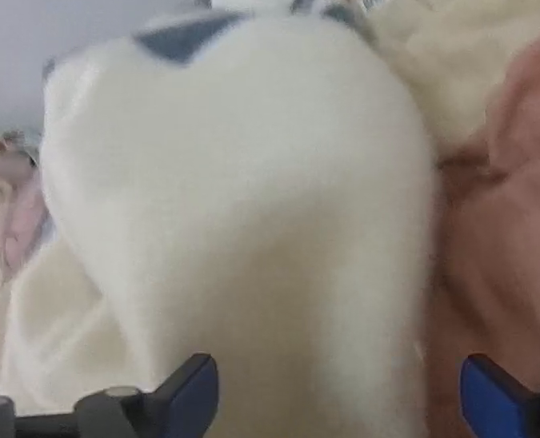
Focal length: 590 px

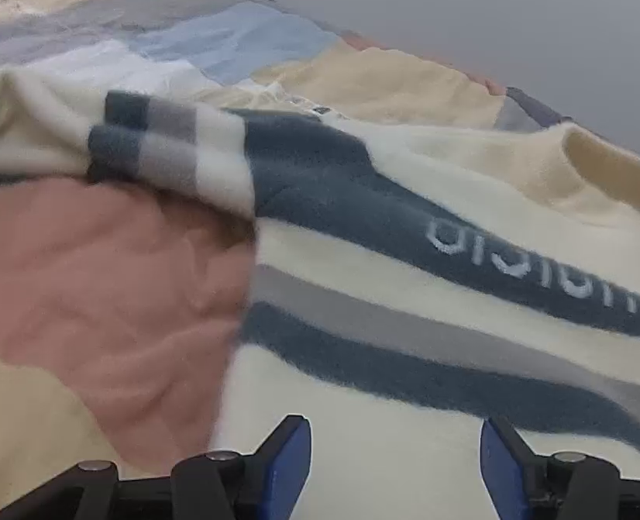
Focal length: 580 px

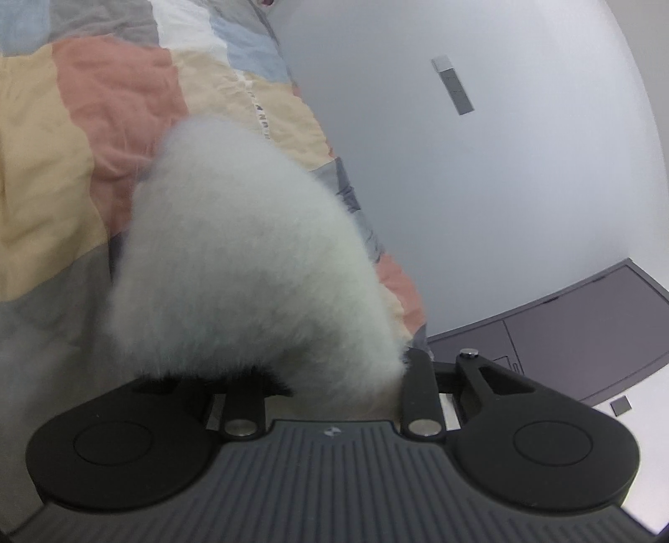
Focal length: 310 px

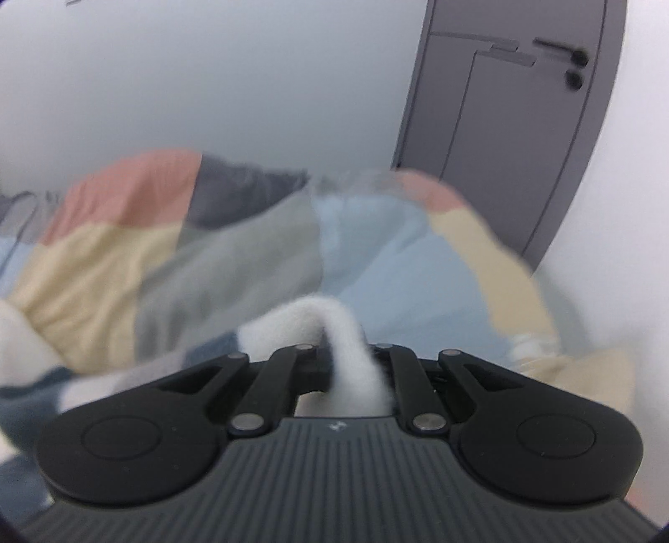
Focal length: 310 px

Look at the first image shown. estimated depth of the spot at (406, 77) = 11 inches
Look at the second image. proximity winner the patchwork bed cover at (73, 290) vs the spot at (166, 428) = the spot at (166, 428)
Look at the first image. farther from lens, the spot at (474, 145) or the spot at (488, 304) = the spot at (474, 145)
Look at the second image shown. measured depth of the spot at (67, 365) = 9 inches
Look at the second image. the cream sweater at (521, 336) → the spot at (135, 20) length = 25 inches
